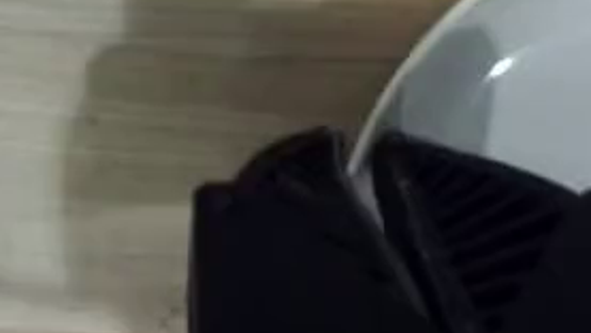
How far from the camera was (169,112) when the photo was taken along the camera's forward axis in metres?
0.20

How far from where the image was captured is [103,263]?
214 mm

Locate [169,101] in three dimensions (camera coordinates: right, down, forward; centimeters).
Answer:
(-3.3, -1.7, 19.8)

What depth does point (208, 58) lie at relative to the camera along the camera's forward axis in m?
0.20

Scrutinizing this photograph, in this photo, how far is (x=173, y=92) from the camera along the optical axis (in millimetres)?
198

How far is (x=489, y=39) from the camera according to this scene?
21.5 cm

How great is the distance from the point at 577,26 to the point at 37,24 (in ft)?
0.47

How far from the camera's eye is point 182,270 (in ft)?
0.73

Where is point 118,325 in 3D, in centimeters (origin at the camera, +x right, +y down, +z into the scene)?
(-5.2, 4.6, 22.5)

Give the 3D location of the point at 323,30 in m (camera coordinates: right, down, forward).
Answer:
(0.007, -0.035, 0.202)

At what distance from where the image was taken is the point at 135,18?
18.6 centimetres

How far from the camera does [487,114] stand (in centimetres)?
22.2

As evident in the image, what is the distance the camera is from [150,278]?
0.22 m
